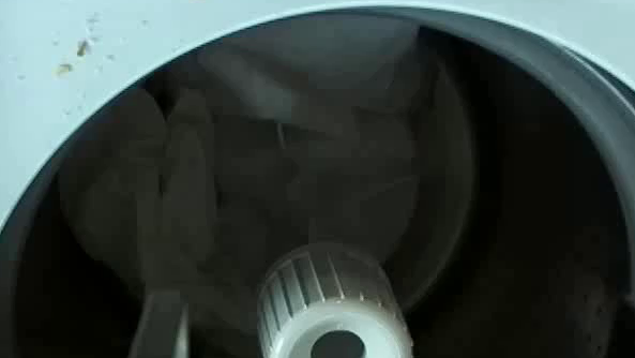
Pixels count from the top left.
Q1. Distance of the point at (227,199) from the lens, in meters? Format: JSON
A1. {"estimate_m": 0.902}

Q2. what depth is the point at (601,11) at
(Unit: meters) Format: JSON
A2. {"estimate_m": 0.410}

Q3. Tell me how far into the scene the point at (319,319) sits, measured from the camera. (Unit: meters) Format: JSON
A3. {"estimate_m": 0.498}

